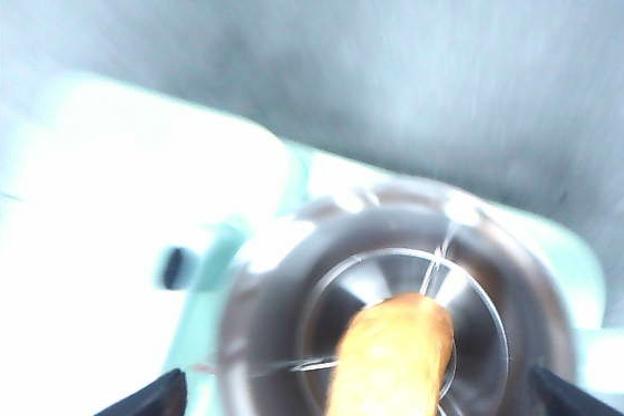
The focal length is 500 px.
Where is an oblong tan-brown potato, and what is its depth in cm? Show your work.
Pixel: (395, 347)
Edges: (332, 380), (435, 405)
Apparent span = √((435 − 332)² + (405 − 380)²) = 106 px
Physical span ≈ 4.3 cm
Distance = focal length × physical span ÷ apparent span = 500 × 4.3 ÷ 106 = 20.3 cm
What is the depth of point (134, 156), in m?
0.290
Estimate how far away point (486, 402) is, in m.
0.231
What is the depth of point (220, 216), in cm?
27.5
